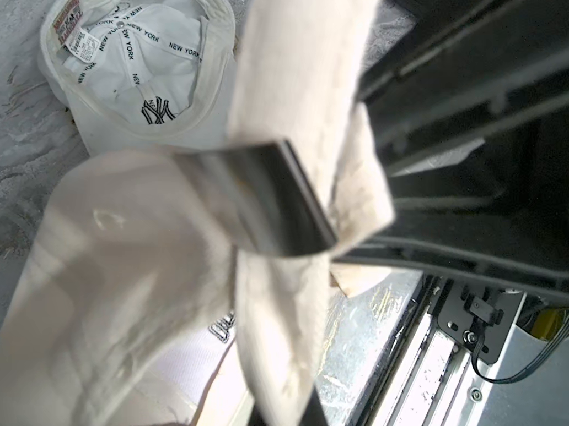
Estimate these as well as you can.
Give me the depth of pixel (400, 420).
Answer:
Its depth is about 36 cm.
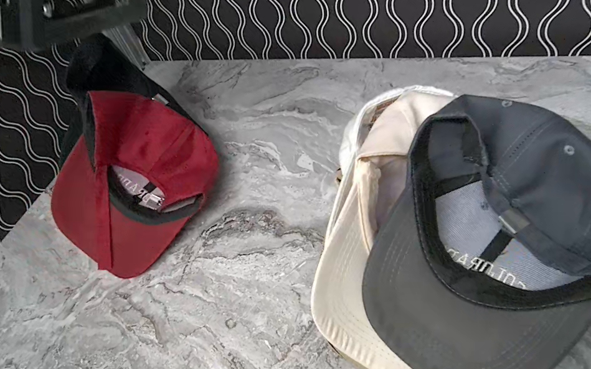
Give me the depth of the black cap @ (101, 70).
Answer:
Its depth is about 65 cm.
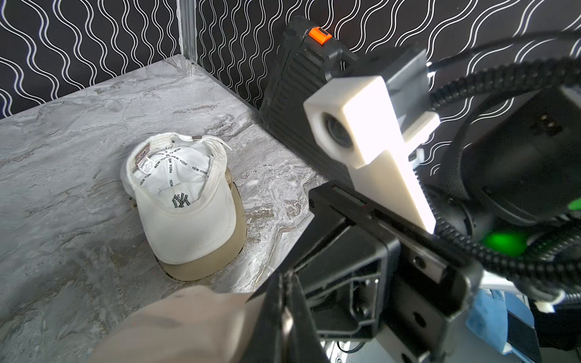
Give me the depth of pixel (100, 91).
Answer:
Its depth is about 50 cm.
